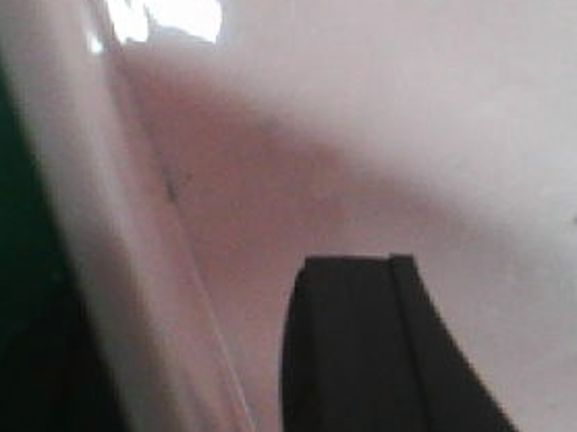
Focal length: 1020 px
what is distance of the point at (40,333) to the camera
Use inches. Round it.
4
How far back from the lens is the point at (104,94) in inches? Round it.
7
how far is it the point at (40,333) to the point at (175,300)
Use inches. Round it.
3
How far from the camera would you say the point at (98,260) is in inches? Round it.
7
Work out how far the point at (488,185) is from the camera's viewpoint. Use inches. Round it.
7
